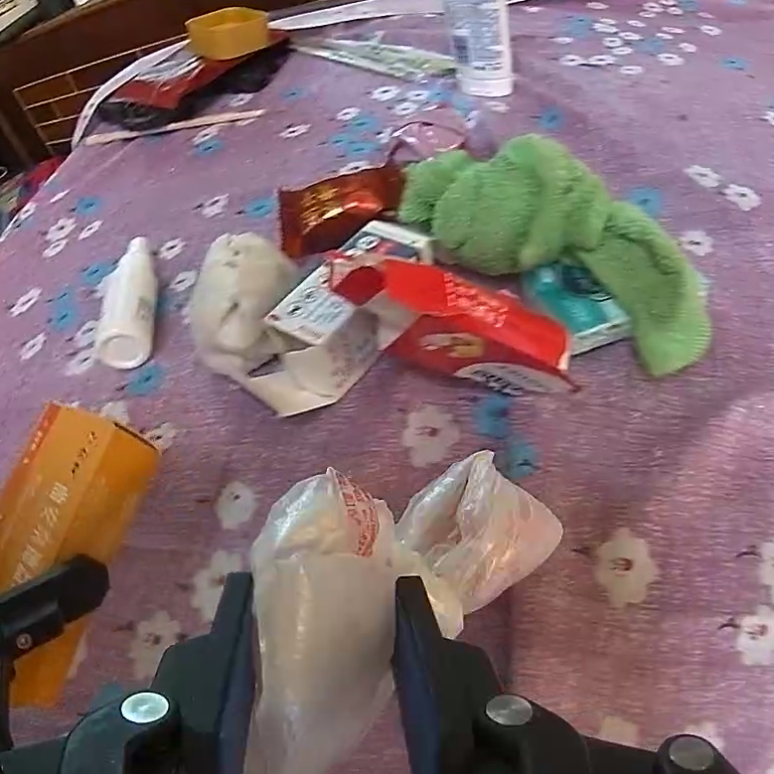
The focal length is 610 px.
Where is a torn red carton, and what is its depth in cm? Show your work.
Location: (464, 332)
Edge pixels: (328, 277), (565, 370)
Size in the image = √((565 - 328)² + (370 - 277)²) = 255 px
Real size ≈ 8.7 cm
Distance from the camera = focal length · real size / size in the image = 610 · 8.7 / 255 = 20.8 cm
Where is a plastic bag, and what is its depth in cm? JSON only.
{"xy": [331, 551], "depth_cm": 13.1}
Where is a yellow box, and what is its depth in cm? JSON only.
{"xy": [77, 484], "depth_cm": 18.1}
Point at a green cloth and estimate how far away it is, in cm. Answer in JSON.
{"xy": [519, 211], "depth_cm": 22.7}
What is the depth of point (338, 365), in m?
0.25
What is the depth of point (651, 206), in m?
0.28
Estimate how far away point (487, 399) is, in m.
0.24
